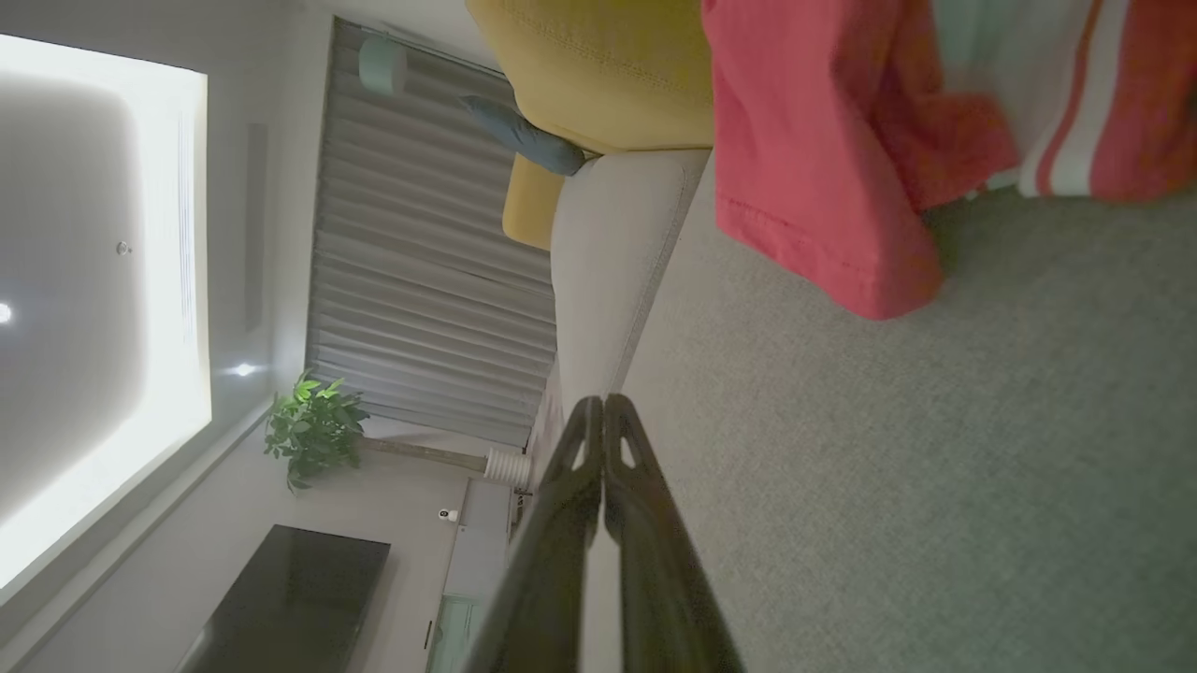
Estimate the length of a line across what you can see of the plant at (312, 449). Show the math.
Physical size ≈ 75.2 cm
Endpoints: (305, 488), (324, 387)
Size in the image = √((324 - 305)² + (488 - 387)²) = 103 px
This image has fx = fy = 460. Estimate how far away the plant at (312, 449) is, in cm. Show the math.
Distance = focal length × physical size / size in the image = 460 × 75.2 / 103 = 335.8 cm
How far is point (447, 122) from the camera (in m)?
3.368
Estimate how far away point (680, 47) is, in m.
0.472
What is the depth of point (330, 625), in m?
2.422
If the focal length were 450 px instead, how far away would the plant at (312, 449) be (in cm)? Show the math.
Distance = focal length × physical size / size in the image = 450 × 75.2 / 103 = 328.5 cm
